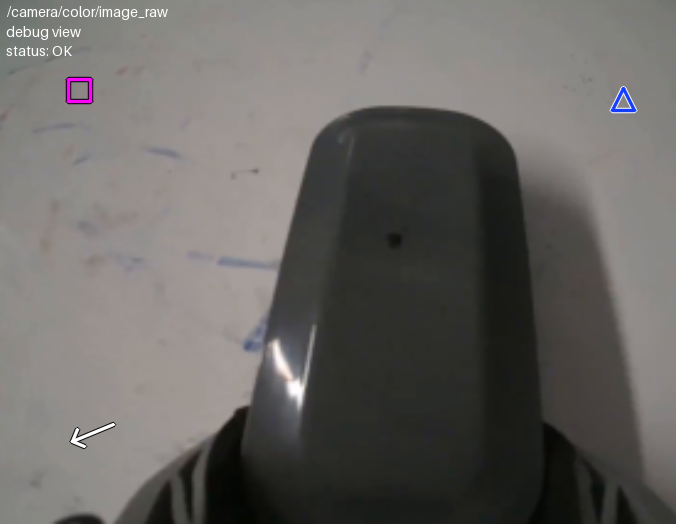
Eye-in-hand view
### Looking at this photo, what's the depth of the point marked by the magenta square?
8.0 in

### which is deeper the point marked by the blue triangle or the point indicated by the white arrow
the point marked by the blue triangle

